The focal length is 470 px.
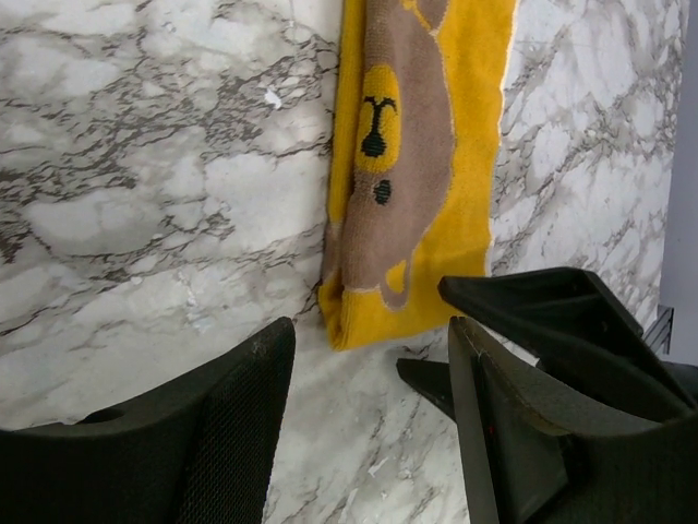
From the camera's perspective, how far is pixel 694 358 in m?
0.744

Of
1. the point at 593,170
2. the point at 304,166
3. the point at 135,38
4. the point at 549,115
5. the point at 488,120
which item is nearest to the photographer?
the point at 135,38

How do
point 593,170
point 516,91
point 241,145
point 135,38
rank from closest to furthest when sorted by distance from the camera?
point 135,38, point 241,145, point 516,91, point 593,170

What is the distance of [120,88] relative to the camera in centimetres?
16.7

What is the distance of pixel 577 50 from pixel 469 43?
0.582 feet

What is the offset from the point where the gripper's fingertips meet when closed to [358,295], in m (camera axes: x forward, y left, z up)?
(0.078, 0.002, 0.004)

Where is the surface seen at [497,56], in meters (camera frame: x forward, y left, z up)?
(0.282, -0.091, 0.126)

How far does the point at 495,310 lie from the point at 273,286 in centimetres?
10.5

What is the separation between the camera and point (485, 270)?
30.9 cm

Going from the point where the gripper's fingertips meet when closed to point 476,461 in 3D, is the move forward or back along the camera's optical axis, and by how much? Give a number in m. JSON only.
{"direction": "back", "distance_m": 0.045}

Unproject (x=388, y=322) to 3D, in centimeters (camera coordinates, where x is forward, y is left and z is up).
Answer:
(25.2, -2.2, -3.2)

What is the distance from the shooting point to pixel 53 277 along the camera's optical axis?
0.537 ft

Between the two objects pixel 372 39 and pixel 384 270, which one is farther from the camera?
pixel 384 270

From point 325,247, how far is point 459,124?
0.351ft

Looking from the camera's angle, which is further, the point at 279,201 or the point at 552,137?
the point at 552,137

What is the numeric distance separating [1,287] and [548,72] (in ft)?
1.195

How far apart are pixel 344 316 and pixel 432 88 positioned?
127 millimetres

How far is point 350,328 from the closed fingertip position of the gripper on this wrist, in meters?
0.082

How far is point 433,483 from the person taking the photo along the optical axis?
13.53 inches

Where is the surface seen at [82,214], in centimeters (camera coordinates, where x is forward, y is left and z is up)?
(16.6, 8.8, 1.6)

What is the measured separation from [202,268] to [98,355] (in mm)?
48

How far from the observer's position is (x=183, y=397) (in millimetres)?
85

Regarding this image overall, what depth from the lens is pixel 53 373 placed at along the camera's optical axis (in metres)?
0.168

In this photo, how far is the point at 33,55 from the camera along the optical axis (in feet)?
0.493

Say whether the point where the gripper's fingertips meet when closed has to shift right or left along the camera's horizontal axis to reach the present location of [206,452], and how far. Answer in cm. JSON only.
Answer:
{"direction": "left", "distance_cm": 3.1}

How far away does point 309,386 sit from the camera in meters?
0.246

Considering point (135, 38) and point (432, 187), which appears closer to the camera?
point (135, 38)
